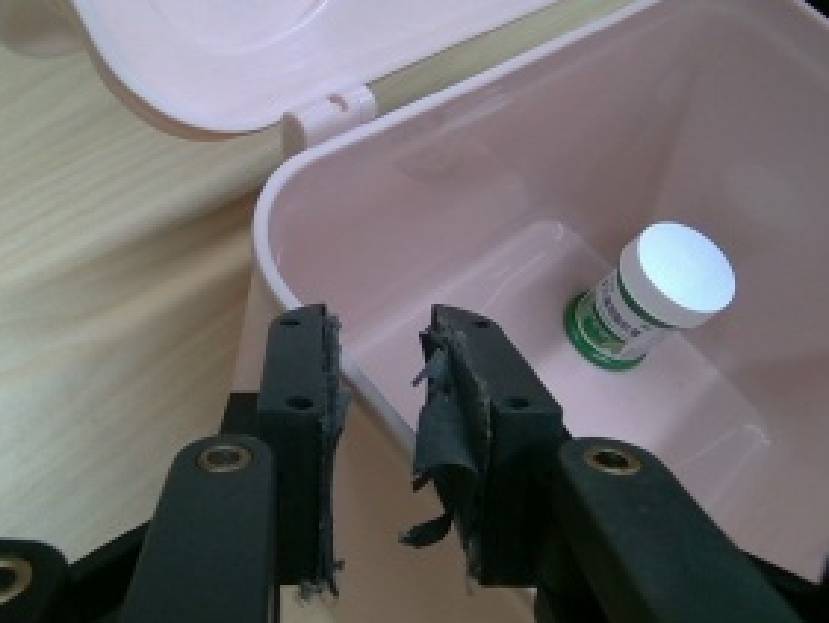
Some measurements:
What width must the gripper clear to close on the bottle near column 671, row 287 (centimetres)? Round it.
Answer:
It's about 3 centimetres across.
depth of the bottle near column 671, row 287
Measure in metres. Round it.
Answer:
Close to 0.23 metres.
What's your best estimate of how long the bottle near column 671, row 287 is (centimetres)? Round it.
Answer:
6 centimetres.
